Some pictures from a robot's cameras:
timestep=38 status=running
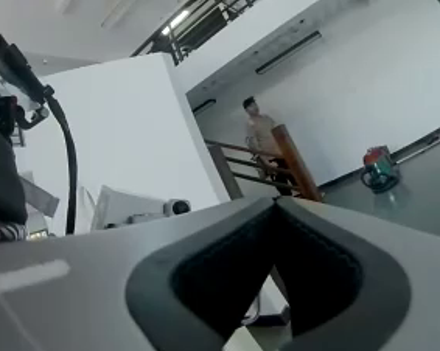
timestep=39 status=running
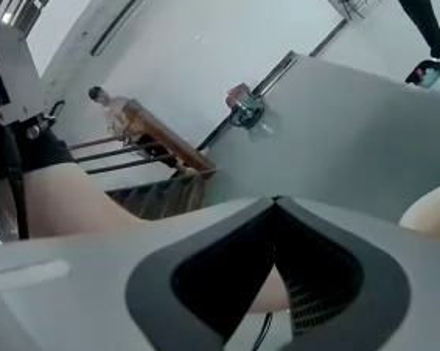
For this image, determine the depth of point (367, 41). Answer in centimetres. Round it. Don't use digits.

Two hundred eleven centimetres

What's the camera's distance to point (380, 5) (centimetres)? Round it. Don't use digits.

Two hundred eighteen centimetres

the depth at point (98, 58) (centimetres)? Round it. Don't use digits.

Three hundred thirty-five centimetres

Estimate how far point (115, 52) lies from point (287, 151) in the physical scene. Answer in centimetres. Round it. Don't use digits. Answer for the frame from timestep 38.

Five hundred twenty-eight centimetres

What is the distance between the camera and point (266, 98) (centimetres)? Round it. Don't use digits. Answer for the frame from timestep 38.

Three hundred seventy-seven centimetres

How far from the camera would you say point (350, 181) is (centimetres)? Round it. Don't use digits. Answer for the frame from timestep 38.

Three hundred thirty-nine centimetres

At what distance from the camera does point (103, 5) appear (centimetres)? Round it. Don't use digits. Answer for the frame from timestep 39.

Two hundred sixty-one centimetres

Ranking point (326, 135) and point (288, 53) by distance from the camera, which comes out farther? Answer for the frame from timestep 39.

Point (288, 53)

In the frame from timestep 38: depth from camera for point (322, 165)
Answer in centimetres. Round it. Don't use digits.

Three hundred sixty-two centimetres

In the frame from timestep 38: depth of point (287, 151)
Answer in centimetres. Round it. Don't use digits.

Two hundred seventy-five centimetres

